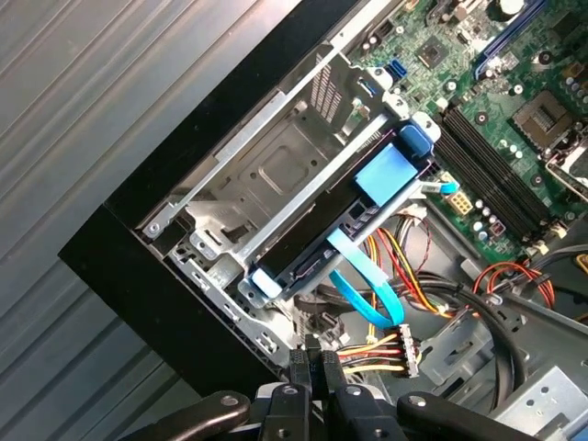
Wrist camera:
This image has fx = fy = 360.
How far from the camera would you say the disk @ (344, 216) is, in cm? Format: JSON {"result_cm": 19.2}
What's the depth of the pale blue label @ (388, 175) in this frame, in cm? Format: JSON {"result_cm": 18.6}
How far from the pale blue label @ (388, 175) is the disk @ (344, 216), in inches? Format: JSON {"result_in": 1.2}
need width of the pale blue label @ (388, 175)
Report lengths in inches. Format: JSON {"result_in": 1.0}
